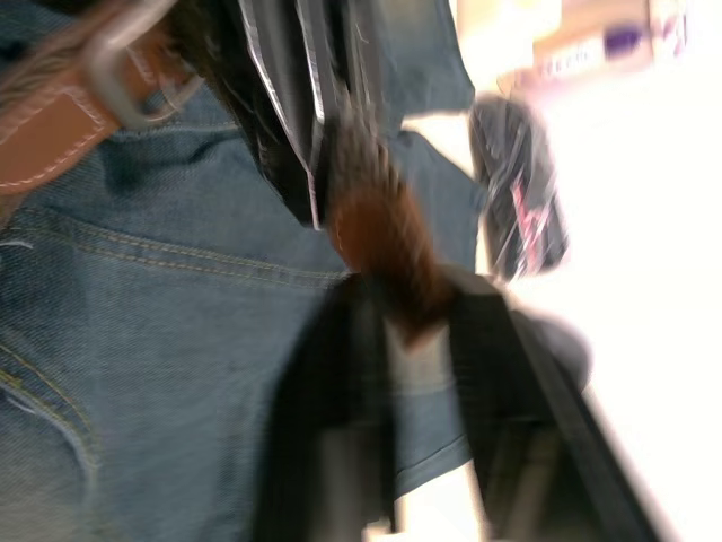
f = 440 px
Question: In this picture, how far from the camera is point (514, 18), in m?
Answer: It's about 0.426 m away.

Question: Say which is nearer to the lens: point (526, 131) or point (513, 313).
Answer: Going with point (513, 313).

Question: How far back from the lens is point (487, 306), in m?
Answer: Roughly 0.079 m.

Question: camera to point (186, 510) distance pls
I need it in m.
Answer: It's 0.178 m away.

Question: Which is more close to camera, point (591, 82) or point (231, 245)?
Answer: It's point (231, 245).

